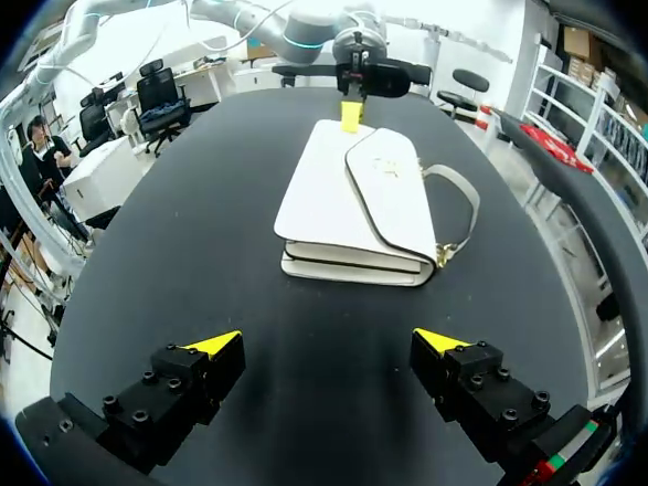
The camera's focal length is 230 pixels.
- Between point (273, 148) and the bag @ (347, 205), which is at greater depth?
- Point (273, 148).
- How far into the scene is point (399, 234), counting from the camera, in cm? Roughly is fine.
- 17 centimeters.
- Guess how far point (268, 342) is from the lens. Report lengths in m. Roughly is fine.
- 0.17 meters.
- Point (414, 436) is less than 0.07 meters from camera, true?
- No.
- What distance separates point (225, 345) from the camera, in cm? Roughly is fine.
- 9 centimeters.
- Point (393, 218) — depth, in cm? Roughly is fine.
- 17 centimeters.
